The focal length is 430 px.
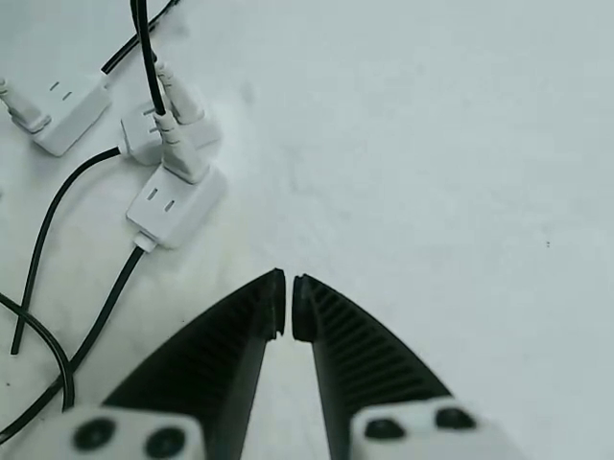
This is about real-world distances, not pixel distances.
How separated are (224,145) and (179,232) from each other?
0.058 metres

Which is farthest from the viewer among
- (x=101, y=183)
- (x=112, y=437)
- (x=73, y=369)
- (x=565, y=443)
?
(x=101, y=183)

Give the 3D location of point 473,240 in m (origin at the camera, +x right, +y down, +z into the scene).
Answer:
(0.082, 0.007, 0.210)

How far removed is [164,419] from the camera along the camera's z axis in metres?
0.075

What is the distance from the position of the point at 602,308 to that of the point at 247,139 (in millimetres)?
192

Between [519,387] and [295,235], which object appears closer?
[519,387]

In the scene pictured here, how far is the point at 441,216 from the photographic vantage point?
0.707 ft

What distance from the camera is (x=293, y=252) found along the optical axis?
223 millimetres

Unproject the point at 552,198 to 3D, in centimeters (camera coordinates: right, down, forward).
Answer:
(11.9, -1.3, 20.9)

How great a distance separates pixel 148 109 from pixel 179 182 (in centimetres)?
4.9

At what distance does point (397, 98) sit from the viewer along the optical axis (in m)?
0.238

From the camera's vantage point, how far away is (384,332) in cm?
10.9

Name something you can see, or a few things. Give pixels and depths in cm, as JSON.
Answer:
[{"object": "white plug", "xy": [181, 145], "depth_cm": 20.5}]

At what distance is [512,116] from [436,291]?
99 millimetres

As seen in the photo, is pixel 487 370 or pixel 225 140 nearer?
pixel 487 370

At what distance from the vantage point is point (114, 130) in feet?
0.858

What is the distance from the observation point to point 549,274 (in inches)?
7.87

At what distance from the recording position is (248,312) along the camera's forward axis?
11.4 centimetres
